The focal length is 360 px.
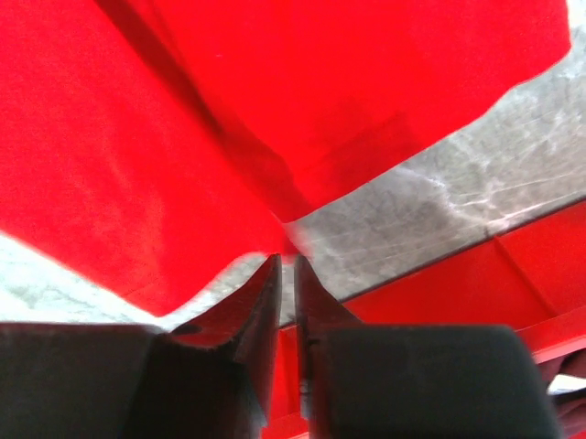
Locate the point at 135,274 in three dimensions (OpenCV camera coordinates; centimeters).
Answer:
(-9.0, 3.1, 19.5)

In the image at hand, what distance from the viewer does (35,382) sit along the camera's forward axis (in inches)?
1.27

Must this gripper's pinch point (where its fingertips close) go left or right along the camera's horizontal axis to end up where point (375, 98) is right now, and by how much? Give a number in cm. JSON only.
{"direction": "right", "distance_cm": 3.6}

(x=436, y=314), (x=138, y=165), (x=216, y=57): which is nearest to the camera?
(x=216, y=57)

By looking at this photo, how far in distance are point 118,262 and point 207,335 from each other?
0.136 m

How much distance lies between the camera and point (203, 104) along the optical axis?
140 mm

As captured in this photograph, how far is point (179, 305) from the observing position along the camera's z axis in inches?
8.61

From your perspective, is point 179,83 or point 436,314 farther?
point 436,314

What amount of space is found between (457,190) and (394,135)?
0.059 m

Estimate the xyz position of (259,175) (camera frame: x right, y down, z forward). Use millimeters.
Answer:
(-19, -19, 165)

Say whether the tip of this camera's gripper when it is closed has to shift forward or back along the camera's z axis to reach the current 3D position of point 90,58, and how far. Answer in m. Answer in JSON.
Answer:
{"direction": "back", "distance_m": 0.027}

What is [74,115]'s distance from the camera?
0.441ft

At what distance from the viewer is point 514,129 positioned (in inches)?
6.73

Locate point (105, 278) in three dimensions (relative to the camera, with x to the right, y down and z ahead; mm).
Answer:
(-105, 33, 193)

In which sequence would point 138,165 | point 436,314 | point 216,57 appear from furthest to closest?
point 436,314 > point 138,165 > point 216,57

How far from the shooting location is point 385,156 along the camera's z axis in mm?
164

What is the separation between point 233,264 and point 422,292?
0.374 feet

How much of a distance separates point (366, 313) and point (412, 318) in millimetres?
134

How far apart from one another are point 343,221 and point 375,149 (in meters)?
0.048

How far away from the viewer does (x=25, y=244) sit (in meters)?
0.169

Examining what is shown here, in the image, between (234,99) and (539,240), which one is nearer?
(234,99)

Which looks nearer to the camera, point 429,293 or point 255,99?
point 255,99

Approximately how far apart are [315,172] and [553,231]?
144 millimetres

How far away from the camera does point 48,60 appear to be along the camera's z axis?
121 millimetres

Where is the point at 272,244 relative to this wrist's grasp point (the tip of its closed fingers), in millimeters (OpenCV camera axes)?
(-10, -4, 46)

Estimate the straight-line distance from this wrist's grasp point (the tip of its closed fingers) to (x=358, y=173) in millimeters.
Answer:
55

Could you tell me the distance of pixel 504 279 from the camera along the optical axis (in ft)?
0.636
